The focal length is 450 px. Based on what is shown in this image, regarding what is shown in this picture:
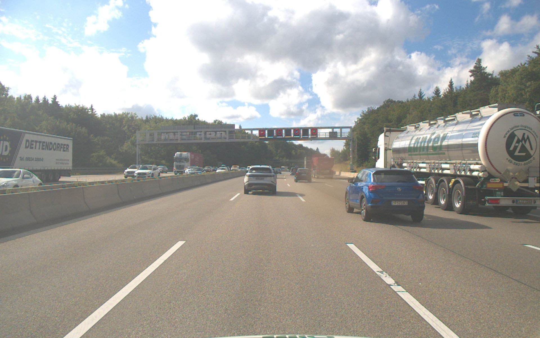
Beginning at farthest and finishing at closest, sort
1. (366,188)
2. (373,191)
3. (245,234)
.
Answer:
(366,188) > (373,191) > (245,234)

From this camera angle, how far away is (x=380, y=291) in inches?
226

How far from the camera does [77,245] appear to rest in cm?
893

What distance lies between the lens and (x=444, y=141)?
18.0 m

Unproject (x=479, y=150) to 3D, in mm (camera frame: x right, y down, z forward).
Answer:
(6779, -499, 15043)

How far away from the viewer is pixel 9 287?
19.2 ft

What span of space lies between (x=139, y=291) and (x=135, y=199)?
50.9ft

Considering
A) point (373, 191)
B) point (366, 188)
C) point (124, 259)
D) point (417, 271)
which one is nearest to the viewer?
point (417, 271)

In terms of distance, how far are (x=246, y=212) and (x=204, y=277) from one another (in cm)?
911

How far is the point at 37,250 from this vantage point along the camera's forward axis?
8.33 meters

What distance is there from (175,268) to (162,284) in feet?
2.92

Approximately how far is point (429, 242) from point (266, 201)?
11.7 meters

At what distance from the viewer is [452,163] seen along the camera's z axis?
17.2 metres

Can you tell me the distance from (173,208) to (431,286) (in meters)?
12.3

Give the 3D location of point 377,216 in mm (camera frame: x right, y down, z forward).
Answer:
(2773, 1292, 12242)

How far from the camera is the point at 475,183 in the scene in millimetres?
15043

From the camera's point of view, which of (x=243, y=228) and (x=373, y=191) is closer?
(x=243, y=228)

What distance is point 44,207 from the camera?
41.1ft

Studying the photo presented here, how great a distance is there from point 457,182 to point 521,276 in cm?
1037

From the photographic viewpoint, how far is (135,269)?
6.80 metres

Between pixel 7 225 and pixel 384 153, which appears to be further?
pixel 384 153

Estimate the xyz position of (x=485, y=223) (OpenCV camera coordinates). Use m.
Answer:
(6.17, 1.59, 13.31)

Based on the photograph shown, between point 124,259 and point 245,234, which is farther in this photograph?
point 245,234
